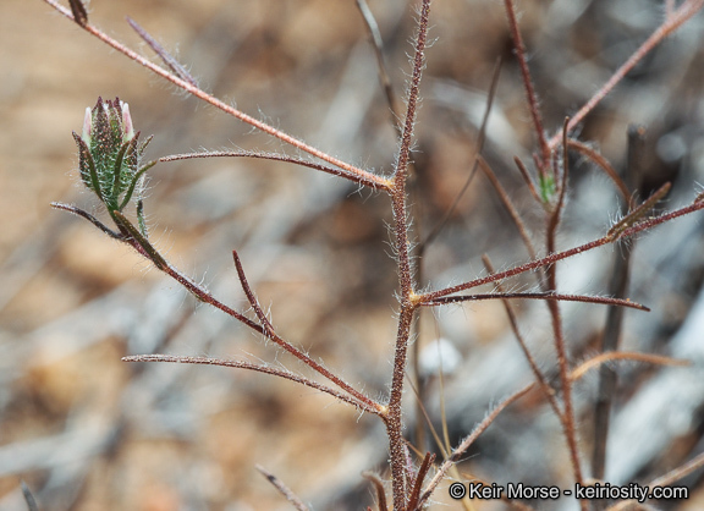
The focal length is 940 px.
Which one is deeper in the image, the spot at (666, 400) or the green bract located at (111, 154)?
Farther: the spot at (666, 400)
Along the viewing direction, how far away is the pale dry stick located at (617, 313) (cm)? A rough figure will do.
I'd say 13 cm.
